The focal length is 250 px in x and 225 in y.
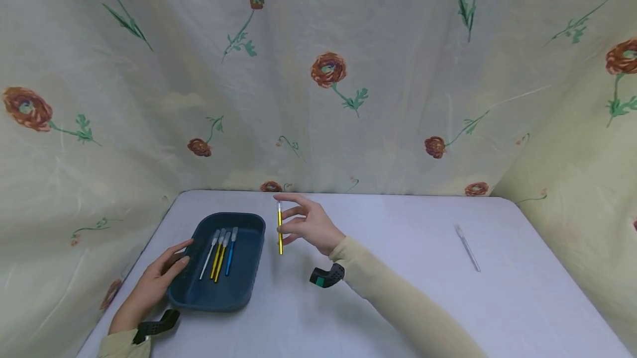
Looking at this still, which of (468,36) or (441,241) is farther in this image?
(441,241)

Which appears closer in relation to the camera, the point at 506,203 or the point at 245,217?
the point at 245,217

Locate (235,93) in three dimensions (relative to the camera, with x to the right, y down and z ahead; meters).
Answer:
(-0.158, -0.198, 0.534)

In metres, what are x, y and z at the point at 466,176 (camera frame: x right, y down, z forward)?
(0.431, -0.003, 0.701)

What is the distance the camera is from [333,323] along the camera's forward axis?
0.501 m

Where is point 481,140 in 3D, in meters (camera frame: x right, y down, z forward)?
(0.402, -0.098, 0.598)

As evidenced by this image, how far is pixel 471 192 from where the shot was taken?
751 millimetres

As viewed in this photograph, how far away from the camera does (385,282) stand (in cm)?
38.5

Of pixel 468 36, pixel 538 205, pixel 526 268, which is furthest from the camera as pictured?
pixel 538 205

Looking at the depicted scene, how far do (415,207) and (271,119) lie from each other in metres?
0.478

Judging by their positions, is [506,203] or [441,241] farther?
[506,203]

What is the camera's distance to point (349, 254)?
40.8 cm

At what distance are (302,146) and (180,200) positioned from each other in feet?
1.353

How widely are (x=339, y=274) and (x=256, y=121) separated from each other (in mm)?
411

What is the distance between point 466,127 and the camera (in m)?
0.569

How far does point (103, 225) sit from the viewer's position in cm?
45.7

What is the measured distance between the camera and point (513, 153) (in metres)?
0.636

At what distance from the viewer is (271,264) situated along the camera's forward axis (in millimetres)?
590

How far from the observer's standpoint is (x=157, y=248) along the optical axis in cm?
62.4

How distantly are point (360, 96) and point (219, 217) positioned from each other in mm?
468

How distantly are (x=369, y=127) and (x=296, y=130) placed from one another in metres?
0.178

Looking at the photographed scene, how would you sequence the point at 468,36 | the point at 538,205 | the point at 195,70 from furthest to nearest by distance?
the point at 538,205
the point at 195,70
the point at 468,36

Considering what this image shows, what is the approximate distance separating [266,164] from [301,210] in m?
0.245
